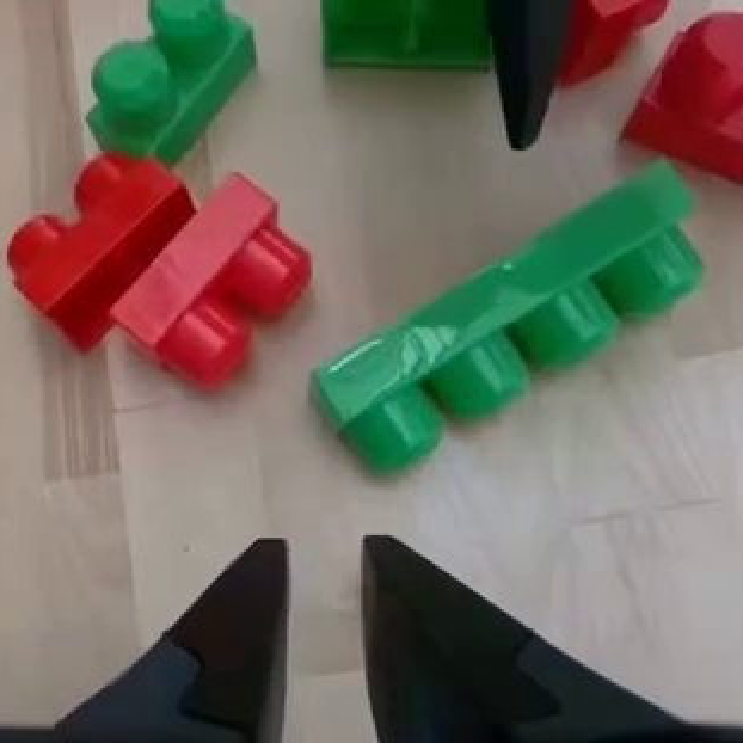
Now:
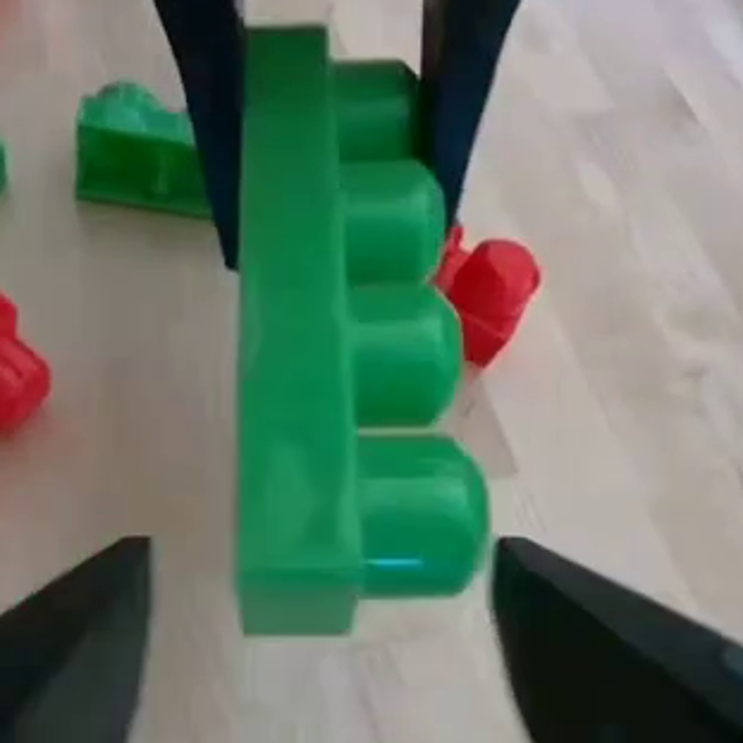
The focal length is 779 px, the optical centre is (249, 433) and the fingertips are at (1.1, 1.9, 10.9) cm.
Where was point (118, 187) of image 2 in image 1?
[366, 46]
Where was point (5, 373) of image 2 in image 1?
[271, 266]
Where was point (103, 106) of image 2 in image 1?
out of view
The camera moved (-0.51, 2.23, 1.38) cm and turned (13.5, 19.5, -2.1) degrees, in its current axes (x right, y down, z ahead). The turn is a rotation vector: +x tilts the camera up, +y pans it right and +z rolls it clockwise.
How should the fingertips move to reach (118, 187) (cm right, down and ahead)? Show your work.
Match in image 1: (366, 46)
Lens distortion: small
With the camera's turn undone = (366, 46) rotated by (-13.5, -19.5, 2.1) degrees = (108, 254)
Parallax in y = 254 - 187 = 67 px
Pixels from centre = 254 - 433 = -179 px
Depth = (focal length · move down - pixels from centre · move ahead) / parallax = (779 · 2.23 - (-179) · 1.38) / 67 = (1737.17 - (-247.02)) / 67 = 1984.19 / 67 = 29.6 cm
Right of the camera = (x - centre x) · depth / focal length = (118 - 249) · 29.6 / 779 = -5.0 cm
Down from the camera = (y - centre y) · depth / focal length = (187 - 433) · 29.6 / 779 = -9.3 cm
Offset = (right, down, depth) - fingertips = (-5.0, -9.3, 29.6) - (1.1, 1.9, 10.9) = (-6.1, -11.2, 18.7) cm
Would the fingertips close on that exact spot? no
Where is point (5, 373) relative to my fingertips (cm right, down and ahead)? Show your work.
Match in image 1: (271, 266)
Lens distortion: small
With the camera's turn undone = (271, 266) rotated by (-13.5, -19.5, 2.1) degrees = (2, 446)
Parallax in y = 446 - 373 = 73 px
Pixels from centre = 446 - 433 = 13 px
Depth = (focal length · move down - pixels from centre · move ahead) / parallax = (779 · 2.23 - 13 · 1.38) / 73 = (1737.17 - 17.94) / 73 = 1719.23 / 73 = 23.6 cm
Right of the camera = (x - centre x) · depth / focal length = (5 - 249) · 23.6 / 779 = -7.4 cm
Down from the camera = (y - centre y) · depth / focal length = (373 - 433) · 23.6 / 779 = -1.8 cm
Offset = (right, down, depth) - fingertips = (-7.4, -1.8, 23.6) - (1.1, 1.9, 10.9) = (-8.5, -3.7, 12.7) cm
Would the fingertips close on that exact spot? no
